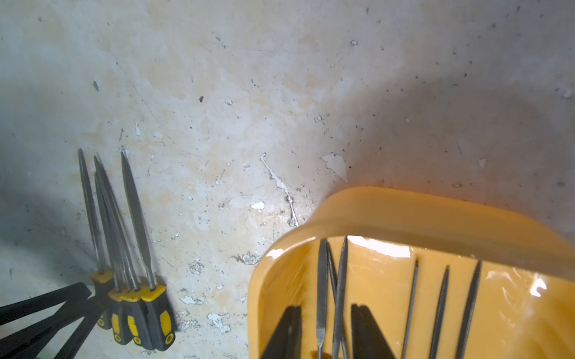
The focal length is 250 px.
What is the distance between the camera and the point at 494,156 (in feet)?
0.382

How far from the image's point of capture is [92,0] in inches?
6.81

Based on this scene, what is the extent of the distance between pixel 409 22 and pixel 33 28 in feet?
0.824

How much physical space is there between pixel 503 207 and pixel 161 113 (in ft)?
0.720

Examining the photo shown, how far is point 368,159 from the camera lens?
0.141 metres

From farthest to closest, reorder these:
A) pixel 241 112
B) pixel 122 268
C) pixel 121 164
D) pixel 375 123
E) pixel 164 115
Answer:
pixel 122 268 > pixel 121 164 > pixel 164 115 > pixel 241 112 > pixel 375 123

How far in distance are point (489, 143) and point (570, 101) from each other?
36mm

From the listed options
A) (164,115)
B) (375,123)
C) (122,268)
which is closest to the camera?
(375,123)

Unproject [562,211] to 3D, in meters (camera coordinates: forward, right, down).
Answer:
(0.112, 0.144, 0.016)

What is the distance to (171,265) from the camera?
0.235 m

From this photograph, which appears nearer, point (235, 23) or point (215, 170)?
point (235, 23)

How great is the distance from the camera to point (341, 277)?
0.166 meters

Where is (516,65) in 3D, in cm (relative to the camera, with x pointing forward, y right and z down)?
(10.2, 10.6, -5.0)

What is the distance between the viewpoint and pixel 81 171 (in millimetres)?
230

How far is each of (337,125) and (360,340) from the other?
0.338 feet

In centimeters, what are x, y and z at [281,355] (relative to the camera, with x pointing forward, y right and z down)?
(7.3, -0.1, 4.8)

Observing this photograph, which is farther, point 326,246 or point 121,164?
point 121,164

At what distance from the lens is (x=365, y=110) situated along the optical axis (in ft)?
0.437

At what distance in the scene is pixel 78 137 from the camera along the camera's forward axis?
0.719 feet

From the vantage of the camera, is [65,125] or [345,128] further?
[65,125]

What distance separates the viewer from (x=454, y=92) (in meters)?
0.115

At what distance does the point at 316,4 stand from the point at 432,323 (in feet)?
0.642

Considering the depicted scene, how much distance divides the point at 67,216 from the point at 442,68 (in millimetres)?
327
